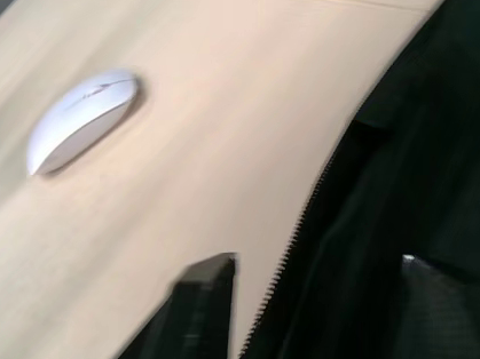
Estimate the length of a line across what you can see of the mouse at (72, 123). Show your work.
Actual size ≈ 10.7 cm
Edges: (27, 160), (134, 75)
Size in pixels = √((134 − 27)² + (160 − 75)²) = 137 px
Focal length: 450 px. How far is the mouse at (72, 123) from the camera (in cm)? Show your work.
Distance = focal length × actual size / size in pixels = 450 × 10.7 / 137 = 35.1 cm
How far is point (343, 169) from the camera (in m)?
0.176
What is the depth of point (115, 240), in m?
0.264
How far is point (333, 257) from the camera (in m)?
0.158
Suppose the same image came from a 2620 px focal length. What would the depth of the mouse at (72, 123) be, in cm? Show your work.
Distance = focal length × actual size / size in pixels = 2620 × 10.7 / 137 = 204.6 cm
